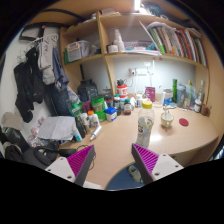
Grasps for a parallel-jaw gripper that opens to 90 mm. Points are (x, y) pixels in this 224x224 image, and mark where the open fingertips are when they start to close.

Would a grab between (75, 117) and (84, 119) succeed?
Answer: No

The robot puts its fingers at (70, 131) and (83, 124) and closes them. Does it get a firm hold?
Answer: Yes

